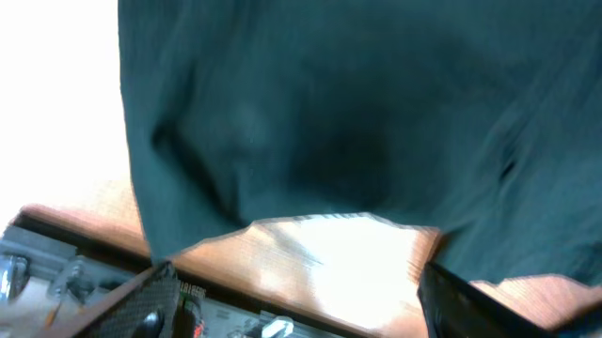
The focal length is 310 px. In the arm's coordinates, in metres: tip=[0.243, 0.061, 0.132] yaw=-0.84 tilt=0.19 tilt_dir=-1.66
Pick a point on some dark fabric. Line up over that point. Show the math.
Dark fabric: pixel (404, 109)
Spot straight below the gripper: (273, 100)
Error right in the image ≈ 0.102 m
Error up in the image ≈ -0.012 m
Image right, in the arm's axes = (cos(yaw), sin(yaw)) = (cos(-0.84), sin(-0.84)) = (0.667, -0.745)
Image up, in the arm's axes = (-sin(yaw), cos(yaw)) = (0.745, 0.667)
Move = error right × image right + error up × image up = 0.102 × (0.667, -0.745) + (-0.012) × (0.745, 0.667) = (0.059, -0.084) m
Goal = tip + move = (0.243, 0.061) + (0.059, -0.084) = (0.302, -0.023) m
Length of the move = √(0.059² + (-0.084)²) = 0.103 m
Lined up before the move (within 0.02 m)? 0.103 ≥ 0.02, so no
